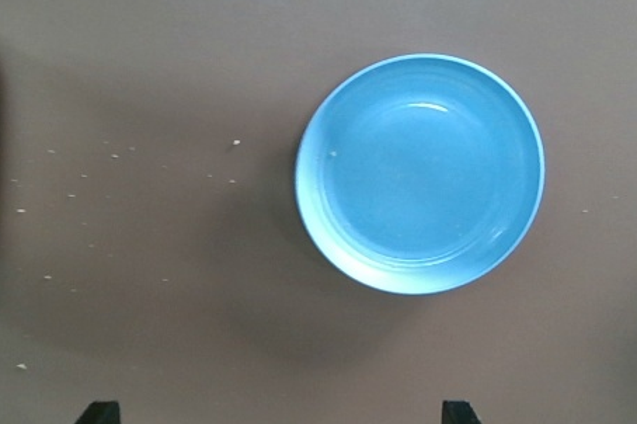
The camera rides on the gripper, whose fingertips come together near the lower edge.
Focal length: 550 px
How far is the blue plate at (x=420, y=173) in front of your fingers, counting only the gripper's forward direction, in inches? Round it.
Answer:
12in
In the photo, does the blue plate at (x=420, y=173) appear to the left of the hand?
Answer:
no
